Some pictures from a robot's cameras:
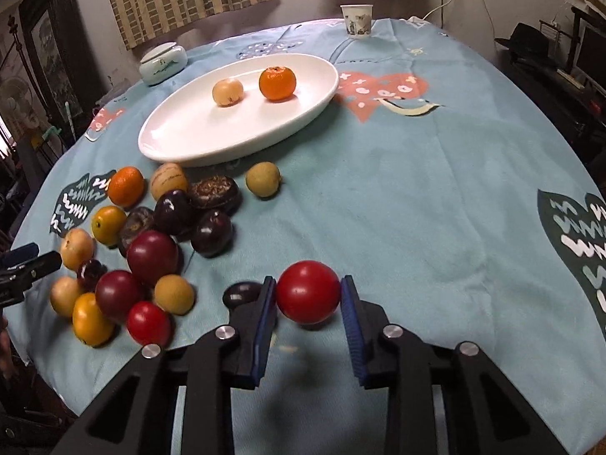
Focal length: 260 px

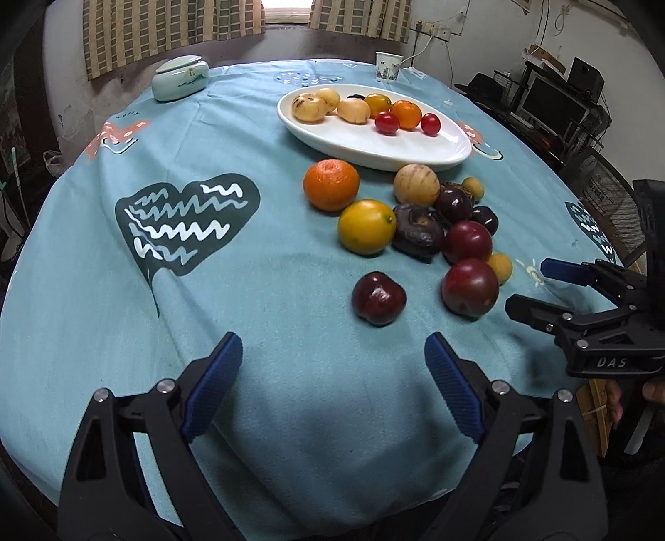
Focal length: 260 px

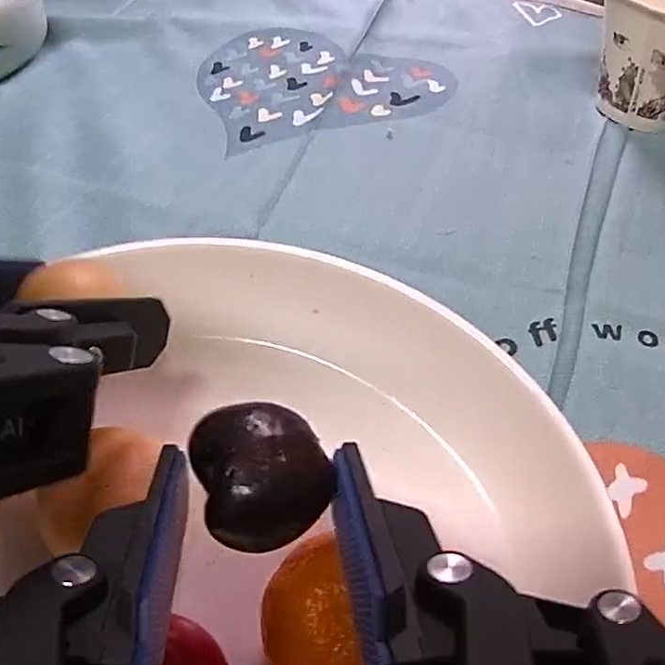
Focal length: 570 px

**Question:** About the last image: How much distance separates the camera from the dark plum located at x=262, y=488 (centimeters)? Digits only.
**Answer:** 10.3

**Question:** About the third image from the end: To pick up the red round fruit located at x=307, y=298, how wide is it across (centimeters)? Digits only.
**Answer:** 2.8

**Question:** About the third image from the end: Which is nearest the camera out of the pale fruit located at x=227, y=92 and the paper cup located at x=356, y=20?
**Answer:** pale fruit

